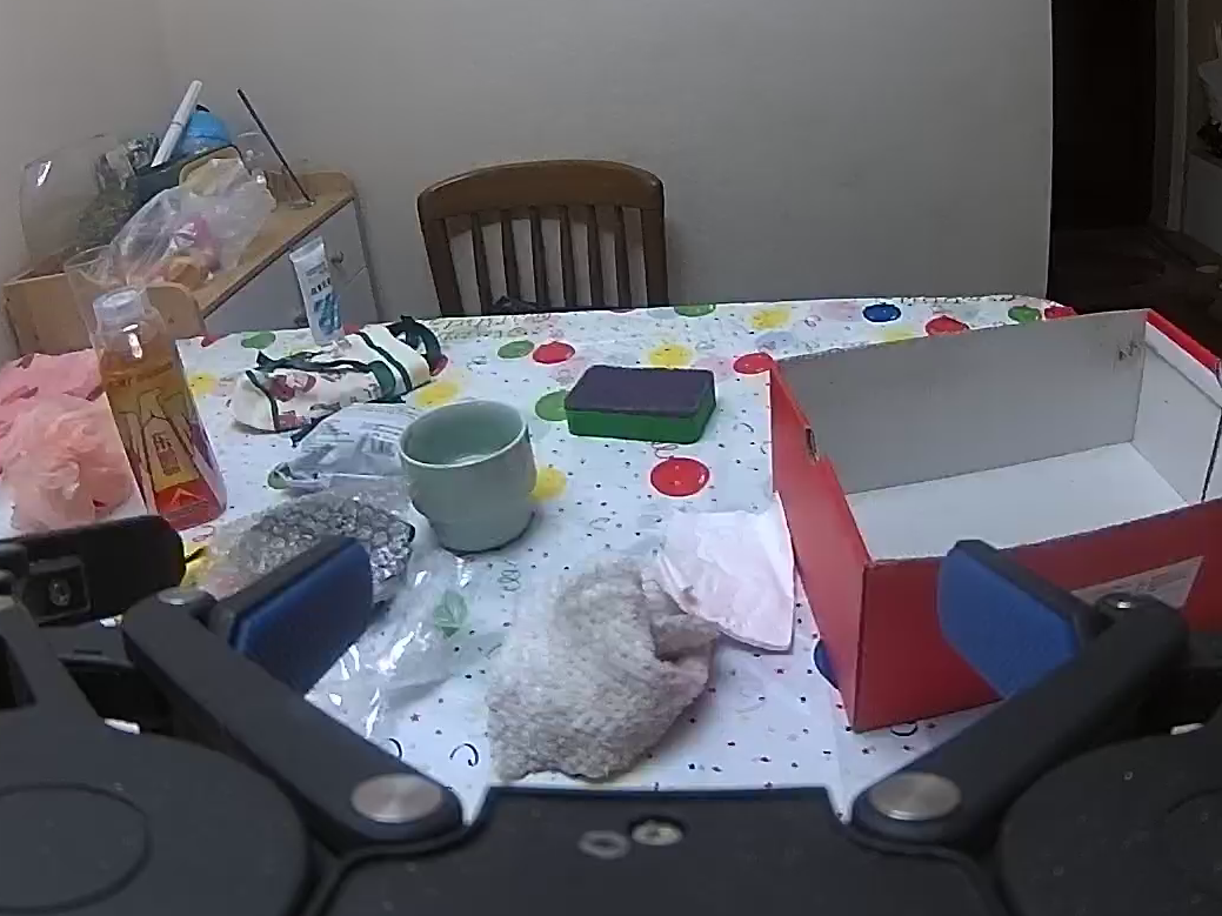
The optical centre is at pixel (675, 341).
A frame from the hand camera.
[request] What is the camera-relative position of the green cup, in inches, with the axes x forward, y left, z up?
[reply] (19.7, 4.2, -2.9)
